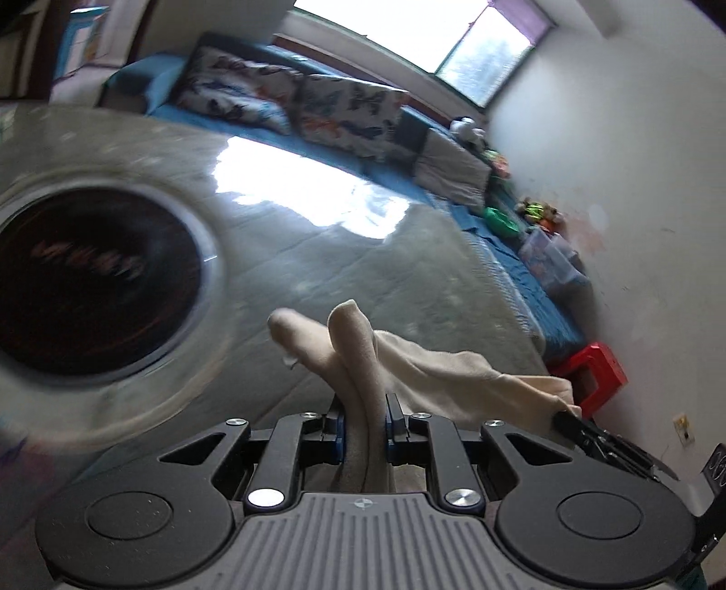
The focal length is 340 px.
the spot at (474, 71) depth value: 2.33 metres.
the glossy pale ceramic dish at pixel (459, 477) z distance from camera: No glossy pale ceramic dish in this image.
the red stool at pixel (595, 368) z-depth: 1.41 metres.
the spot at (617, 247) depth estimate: 1.63 metres.
